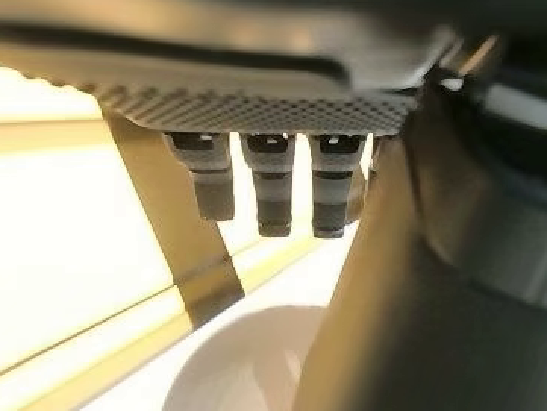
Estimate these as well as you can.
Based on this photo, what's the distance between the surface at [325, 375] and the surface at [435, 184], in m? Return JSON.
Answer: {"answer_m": 0.033}
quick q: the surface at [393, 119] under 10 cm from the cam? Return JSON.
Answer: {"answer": true}
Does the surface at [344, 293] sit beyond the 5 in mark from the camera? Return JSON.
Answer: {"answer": false}
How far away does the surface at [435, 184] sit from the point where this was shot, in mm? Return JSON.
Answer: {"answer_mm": 50}
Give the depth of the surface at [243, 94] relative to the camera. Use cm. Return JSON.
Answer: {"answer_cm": 6.9}
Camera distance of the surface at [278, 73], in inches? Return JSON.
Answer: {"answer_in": 2.3}
